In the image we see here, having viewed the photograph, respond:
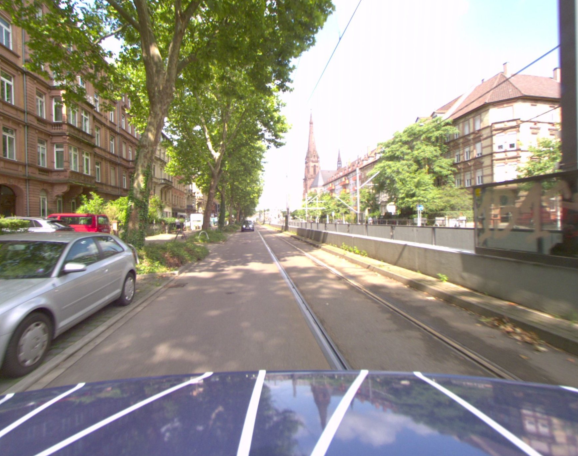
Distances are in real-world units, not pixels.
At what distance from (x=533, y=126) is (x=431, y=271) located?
1748 inches

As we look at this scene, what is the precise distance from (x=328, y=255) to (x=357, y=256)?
2.17 meters

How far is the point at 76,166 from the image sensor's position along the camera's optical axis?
23.9 m

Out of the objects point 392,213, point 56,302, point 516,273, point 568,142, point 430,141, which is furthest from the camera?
point 392,213

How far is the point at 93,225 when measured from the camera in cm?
1795

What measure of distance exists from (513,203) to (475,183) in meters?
45.2

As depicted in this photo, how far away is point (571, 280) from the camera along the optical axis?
3.94 m

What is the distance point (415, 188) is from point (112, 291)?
1571 inches

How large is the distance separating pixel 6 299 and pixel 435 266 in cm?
711

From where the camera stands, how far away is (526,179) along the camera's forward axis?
23766 millimetres

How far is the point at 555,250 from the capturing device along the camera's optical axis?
13.4ft

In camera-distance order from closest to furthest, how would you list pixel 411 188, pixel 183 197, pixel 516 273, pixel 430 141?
1. pixel 516 273
2. pixel 411 188
3. pixel 430 141
4. pixel 183 197

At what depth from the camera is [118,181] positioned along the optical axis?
3381cm

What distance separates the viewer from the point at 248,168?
4057cm

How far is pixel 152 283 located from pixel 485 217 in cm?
774

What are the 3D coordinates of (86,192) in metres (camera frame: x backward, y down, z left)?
(-25.72, -3.24, 18.51)

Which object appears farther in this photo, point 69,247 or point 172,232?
point 172,232

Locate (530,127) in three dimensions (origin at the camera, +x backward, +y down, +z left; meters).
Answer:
(-39.47, -12.39, -29.17)

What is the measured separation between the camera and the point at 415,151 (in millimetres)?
47163

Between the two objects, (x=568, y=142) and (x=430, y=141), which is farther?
(x=430, y=141)

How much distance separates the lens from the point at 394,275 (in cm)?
806

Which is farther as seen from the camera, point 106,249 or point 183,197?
point 183,197

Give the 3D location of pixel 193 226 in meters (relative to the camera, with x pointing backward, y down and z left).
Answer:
(-48.86, -0.27, 16.11)
